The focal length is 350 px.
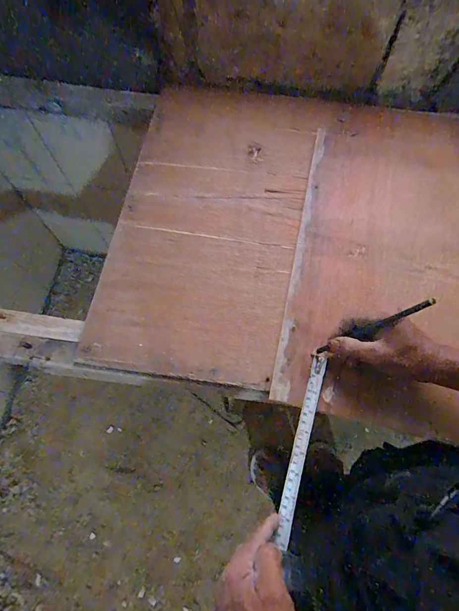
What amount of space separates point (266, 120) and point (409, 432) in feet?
1.90

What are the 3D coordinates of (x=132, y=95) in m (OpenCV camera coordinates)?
(-0.207, -0.449, 0.737)

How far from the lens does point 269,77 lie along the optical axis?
697 millimetres

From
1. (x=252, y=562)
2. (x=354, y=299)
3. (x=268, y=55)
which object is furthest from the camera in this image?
(x=268, y=55)

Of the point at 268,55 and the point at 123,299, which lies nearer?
the point at 123,299

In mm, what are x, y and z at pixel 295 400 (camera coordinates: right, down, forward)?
(86, 124, 450)

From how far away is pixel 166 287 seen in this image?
0.52 meters

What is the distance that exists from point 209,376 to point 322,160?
17.16 inches

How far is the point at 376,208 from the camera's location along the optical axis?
58.1 centimetres

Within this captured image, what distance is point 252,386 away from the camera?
1.530ft

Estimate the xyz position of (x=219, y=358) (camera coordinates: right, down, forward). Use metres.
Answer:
(-0.013, 0.074, 0.482)

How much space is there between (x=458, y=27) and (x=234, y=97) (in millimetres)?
383

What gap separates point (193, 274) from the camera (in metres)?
0.53

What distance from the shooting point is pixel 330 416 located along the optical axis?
44.1 centimetres

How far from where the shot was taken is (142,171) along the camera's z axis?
0.62 metres

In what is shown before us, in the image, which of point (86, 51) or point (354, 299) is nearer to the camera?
point (354, 299)

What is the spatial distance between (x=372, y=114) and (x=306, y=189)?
0.738 ft

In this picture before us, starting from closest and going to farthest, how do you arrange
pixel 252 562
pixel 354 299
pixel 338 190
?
pixel 252 562, pixel 354 299, pixel 338 190

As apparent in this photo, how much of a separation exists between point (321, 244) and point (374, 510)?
1.183 feet

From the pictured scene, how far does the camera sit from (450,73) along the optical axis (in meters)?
0.64

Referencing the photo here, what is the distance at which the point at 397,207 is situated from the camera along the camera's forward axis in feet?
1.93

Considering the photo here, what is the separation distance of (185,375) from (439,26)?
69.0 centimetres

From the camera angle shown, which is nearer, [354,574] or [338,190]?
[354,574]
